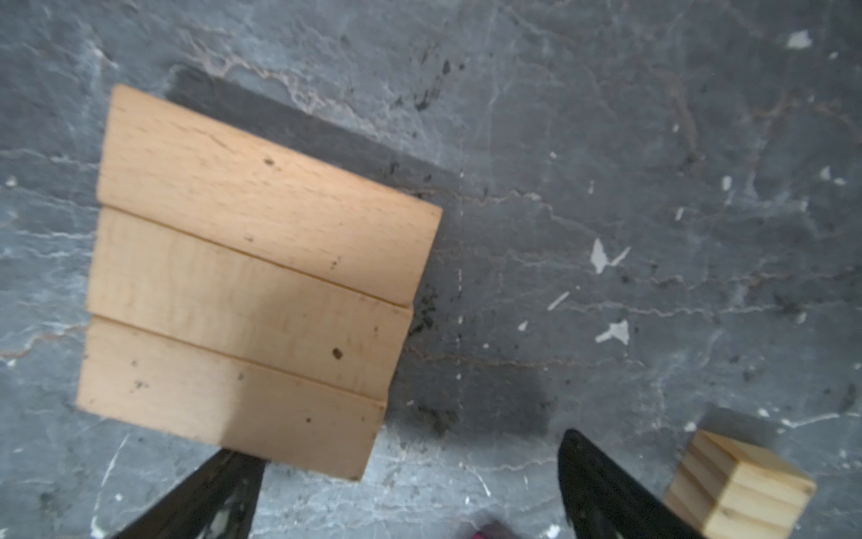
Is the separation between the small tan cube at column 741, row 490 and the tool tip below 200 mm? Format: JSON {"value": true}
